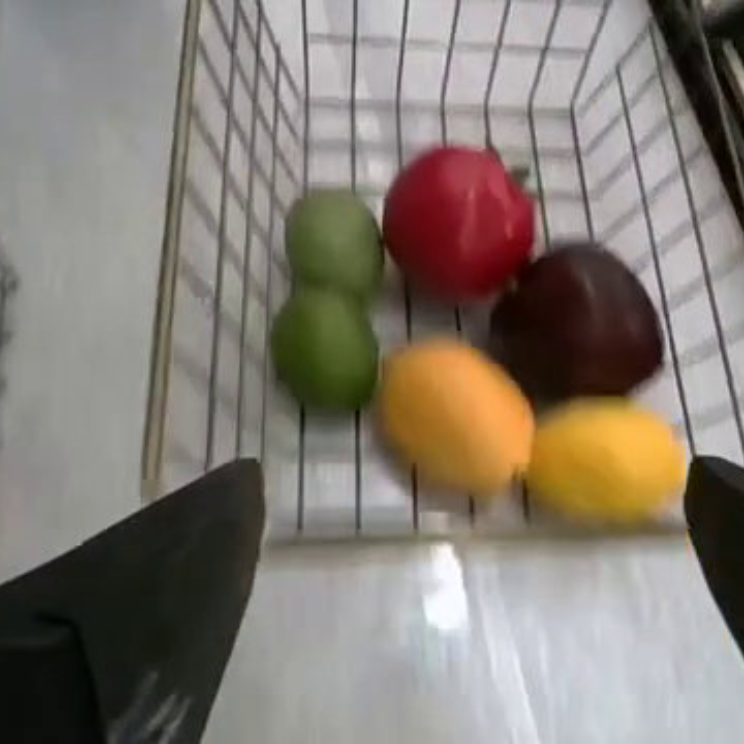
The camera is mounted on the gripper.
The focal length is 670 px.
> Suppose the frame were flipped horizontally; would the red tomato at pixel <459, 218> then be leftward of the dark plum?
no
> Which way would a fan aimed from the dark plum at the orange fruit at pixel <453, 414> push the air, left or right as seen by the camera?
left
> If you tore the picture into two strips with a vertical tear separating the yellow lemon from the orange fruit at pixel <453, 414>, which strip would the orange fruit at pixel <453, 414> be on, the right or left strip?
left
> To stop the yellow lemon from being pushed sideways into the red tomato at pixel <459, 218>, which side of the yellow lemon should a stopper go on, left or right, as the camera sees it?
left
